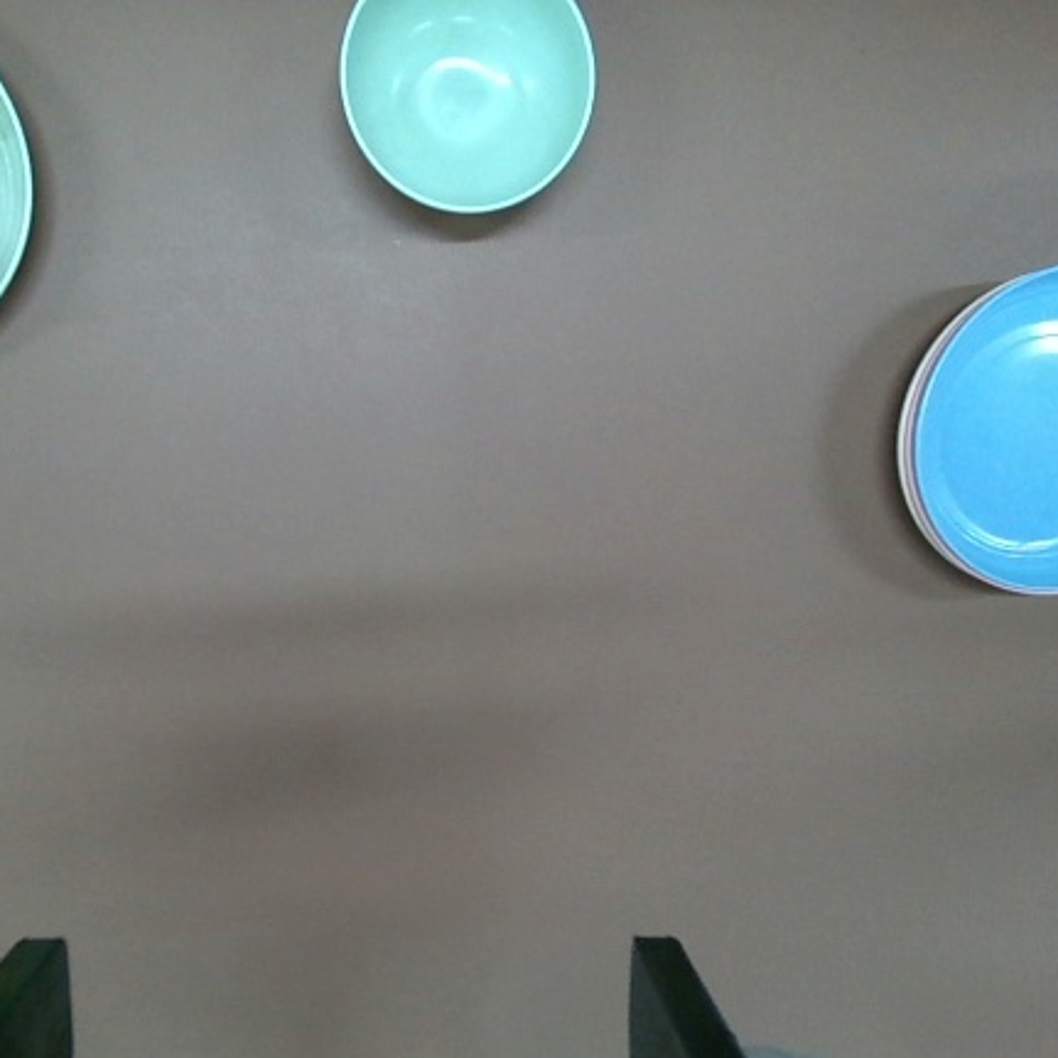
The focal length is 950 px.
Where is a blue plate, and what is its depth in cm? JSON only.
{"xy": [1046, 428], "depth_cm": 59.7}
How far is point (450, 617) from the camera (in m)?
0.606
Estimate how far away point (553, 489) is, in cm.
59.4
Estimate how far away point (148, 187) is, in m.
0.546
